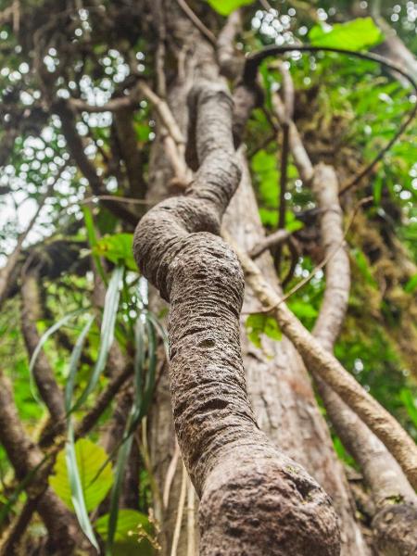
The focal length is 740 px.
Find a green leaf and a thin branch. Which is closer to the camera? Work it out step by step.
Green leaf: at (105, 334), depth ≈ 141.9 cm
Thin branch: at (31, 347), depth ≈ 202.7 cm
Comparison: 141.9 < 202.7
Answer: green leaf
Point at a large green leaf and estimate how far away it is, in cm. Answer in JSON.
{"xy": [347, 34], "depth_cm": 233.4}
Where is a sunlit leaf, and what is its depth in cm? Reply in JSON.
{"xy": [79, 485], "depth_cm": 129.0}
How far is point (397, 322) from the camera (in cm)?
259.3
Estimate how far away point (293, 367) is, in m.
1.55
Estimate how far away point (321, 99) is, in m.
2.79
